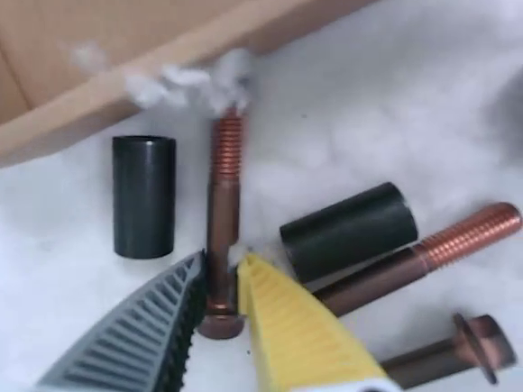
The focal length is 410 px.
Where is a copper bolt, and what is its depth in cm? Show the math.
Pixel: (225, 202)
Edges: (220, 339), (235, 111)
Size in pixels = sqrt((235 - 220)^2 + (339 - 111)^2) = 228 px
Physical size: about 6.9 cm
Depth = focal length * physical size / size in pixels = 410 * 6.9 / 228 = 12.4 cm
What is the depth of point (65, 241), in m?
0.136
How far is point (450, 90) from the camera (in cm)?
11.8
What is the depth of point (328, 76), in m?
0.120
